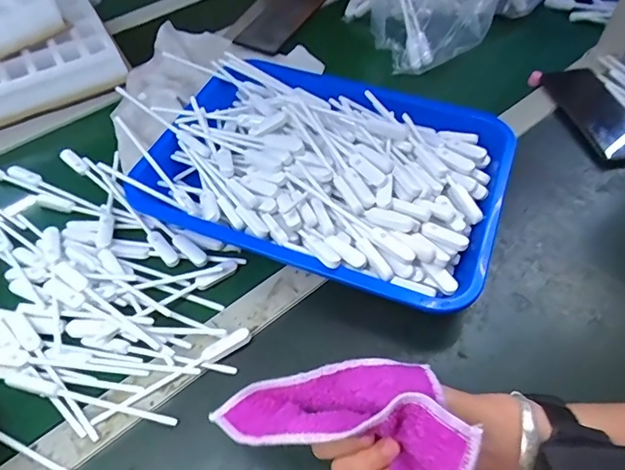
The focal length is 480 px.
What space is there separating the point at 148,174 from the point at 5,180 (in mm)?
179

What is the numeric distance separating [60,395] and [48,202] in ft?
0.76

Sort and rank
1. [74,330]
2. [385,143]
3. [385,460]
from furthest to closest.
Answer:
[385,143], [74,330], [385,460]

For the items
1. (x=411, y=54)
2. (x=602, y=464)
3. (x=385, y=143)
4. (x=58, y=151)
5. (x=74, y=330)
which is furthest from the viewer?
(x=411, y=54)

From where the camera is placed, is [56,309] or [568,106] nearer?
[56,309]

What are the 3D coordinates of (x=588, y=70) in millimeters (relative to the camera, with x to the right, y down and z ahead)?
(388, -231, 678)

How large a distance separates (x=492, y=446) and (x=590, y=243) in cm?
31.1

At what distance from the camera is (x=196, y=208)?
505 mm

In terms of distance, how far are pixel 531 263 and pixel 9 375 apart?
487 millimetres

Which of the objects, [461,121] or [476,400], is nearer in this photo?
[476,400]

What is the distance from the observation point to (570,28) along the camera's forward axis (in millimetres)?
807

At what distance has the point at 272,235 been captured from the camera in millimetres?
459

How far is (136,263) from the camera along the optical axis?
48.7 centimetres

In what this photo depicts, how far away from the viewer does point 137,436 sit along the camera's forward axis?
15.33 inches

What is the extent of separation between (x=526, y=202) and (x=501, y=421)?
0.28 metres

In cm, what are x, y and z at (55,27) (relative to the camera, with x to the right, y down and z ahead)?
(-33.5, -27.1, 63.1)

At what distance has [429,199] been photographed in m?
0.47

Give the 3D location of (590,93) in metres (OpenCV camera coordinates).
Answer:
(0.368, -0.187, 0.639)

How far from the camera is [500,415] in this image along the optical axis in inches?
12.83

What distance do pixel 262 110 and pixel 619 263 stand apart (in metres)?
0.44

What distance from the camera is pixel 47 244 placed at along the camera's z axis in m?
0.49

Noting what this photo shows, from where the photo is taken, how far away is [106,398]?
1.341ft
